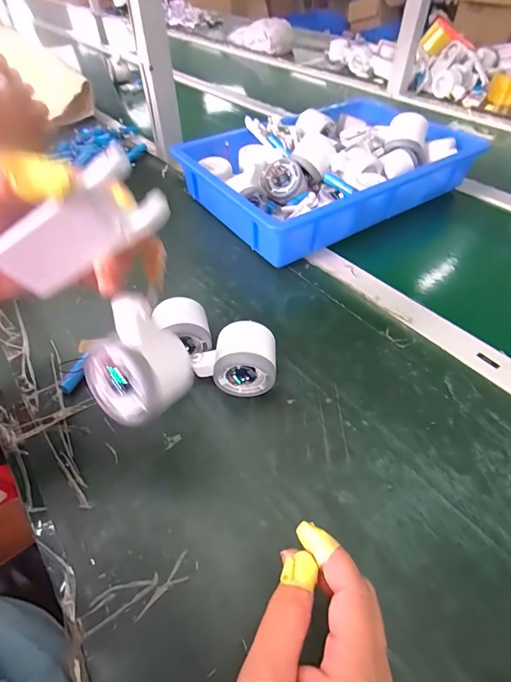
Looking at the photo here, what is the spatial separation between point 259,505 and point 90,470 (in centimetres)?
15.0

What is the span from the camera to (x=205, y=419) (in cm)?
34.3

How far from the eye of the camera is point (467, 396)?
1.166 feet

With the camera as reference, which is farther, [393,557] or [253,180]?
[253,180]

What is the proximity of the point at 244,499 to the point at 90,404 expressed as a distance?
0.177 meters

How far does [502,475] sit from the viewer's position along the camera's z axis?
0.306 meters

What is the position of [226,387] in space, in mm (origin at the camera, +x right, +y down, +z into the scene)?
(-28, 45, 350)

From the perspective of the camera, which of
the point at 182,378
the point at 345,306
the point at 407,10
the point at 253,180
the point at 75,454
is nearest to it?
the point at 182,378

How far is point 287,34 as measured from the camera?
116.7 cm

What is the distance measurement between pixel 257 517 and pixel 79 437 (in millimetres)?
176

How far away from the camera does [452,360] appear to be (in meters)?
0.382

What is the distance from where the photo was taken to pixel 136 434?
332 mm

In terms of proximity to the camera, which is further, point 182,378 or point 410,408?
point 410,408

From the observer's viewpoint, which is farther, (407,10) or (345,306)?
(407,10)

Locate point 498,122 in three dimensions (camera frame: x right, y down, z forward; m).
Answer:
(0.557, -0.501, 0.822)

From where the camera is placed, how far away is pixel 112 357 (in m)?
0.246

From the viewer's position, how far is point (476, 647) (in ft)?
0.764

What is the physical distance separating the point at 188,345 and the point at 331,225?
0.247 m

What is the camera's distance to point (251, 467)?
0.314 m

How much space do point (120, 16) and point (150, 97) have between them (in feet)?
5.421

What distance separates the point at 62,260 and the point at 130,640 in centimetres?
24.8

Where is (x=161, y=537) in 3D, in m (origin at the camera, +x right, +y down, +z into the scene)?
(-0.073, 0.152, 0.278)

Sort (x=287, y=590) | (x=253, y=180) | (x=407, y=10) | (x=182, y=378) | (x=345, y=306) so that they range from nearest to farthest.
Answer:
(x=287, y=590), (x=182, y=378), (x=345, y=306), (x=253, y=180), (x=407, y=10)
